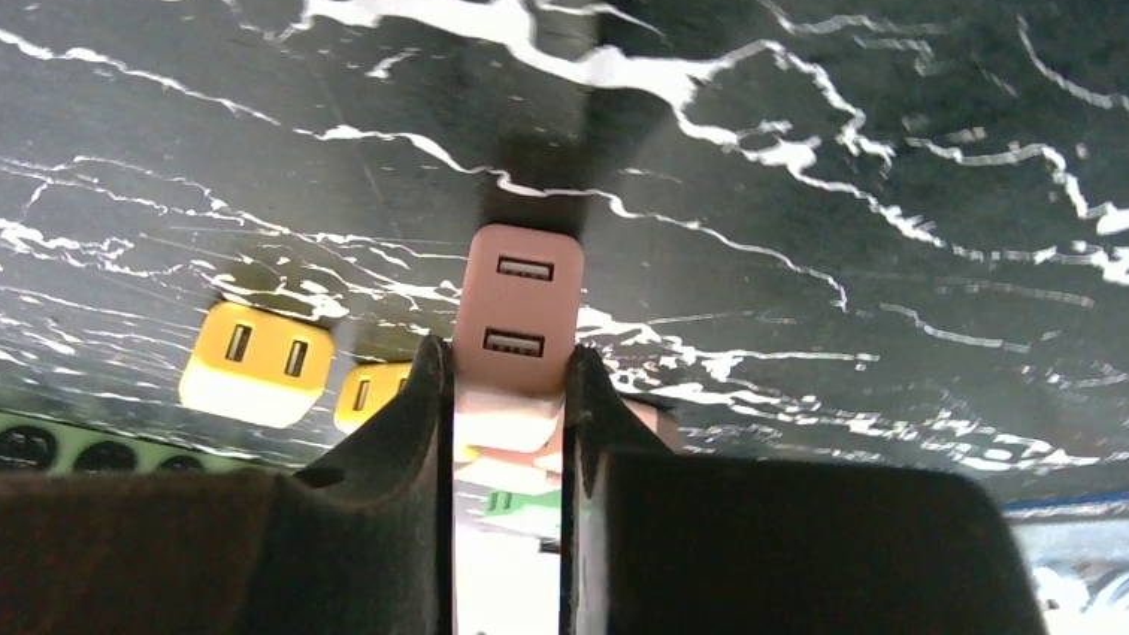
Question: is the yellow plug located at <254, 377> thinner than 2 cm across
Answer: no

Question: How far does the yellow plug located at <254, 377> lie from the point of view of this shot?
Answer: Along the camera's viewing axis, the yellow plug located at <254, 377> is 20.0 cm out.

